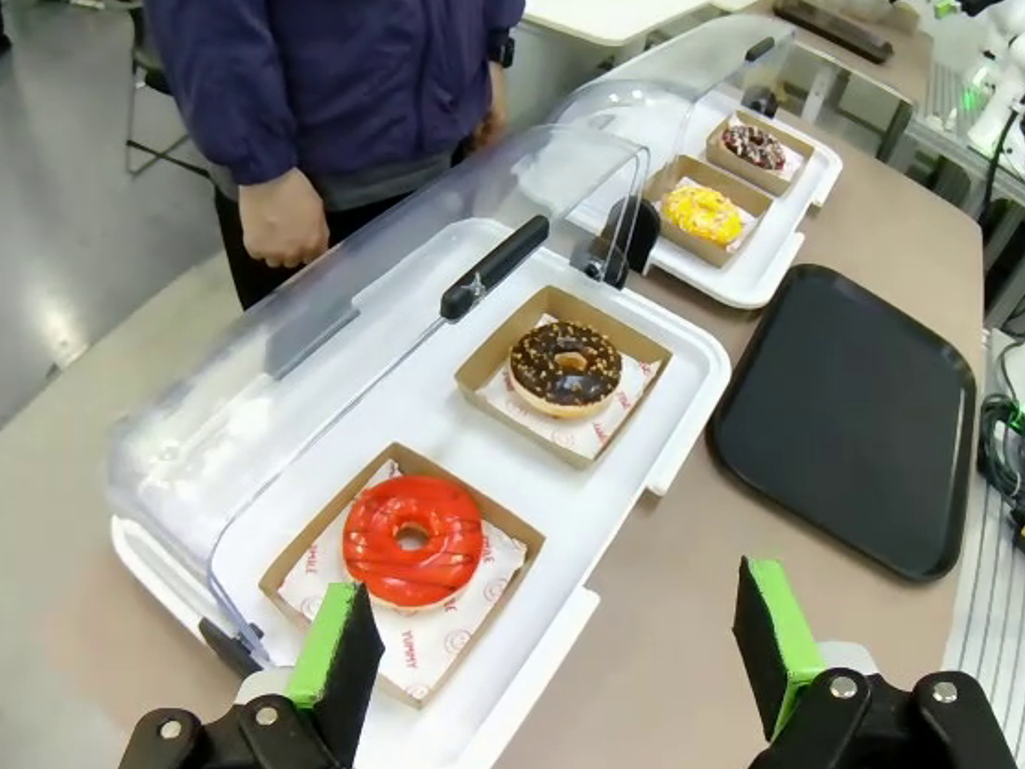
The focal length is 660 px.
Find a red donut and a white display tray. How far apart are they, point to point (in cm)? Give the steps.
Red donut: at (430, 506), depth ≈ 43.4 cm
White display tray: at (430, 753), depth ≈ 36.6 cm
Gap across the image ≈ 14.5 cm
Depth gap = 43.4 − 36.6 = 6.8 cm
Distance = √(gap across the image² + depth gap²) = √(14.5² + 6.8²) = 16.0 cm
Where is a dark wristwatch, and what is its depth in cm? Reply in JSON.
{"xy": [500, 43], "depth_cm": 73.8}
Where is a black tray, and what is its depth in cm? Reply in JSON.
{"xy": [843, 417], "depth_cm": 58.5}
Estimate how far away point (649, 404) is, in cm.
55.8
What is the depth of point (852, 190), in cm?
86.5
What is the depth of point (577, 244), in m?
0.62
